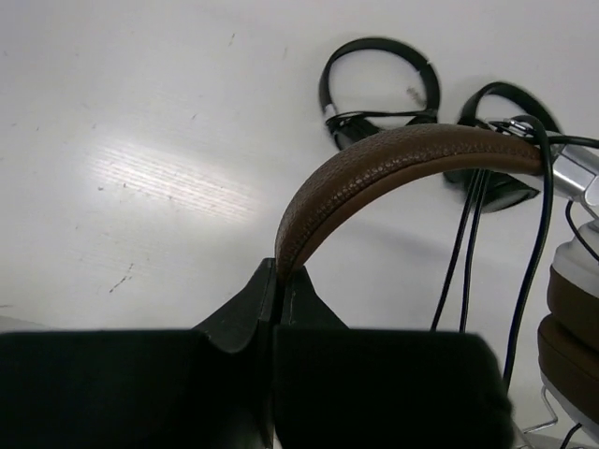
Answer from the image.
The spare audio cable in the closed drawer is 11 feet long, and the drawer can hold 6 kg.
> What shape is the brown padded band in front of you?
A curved arc
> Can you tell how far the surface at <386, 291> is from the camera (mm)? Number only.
462
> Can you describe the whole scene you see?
I see a white, scuffed surface with black headphones lying on it near the top right. A curved brown padded headband with stitching is close to me, reaching from my black gripper fingers to a silver joint at the right. Brown and white ear cushions and several black cables are also at the right.
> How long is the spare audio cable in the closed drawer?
The spare audio cable is 11 feet long.
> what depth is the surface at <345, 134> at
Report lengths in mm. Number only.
398
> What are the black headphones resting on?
The black headphones are resting on a white, scuffed surface.
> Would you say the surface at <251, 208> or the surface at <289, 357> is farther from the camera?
surface at <251, 208>
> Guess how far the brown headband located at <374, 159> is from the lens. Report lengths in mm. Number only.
109
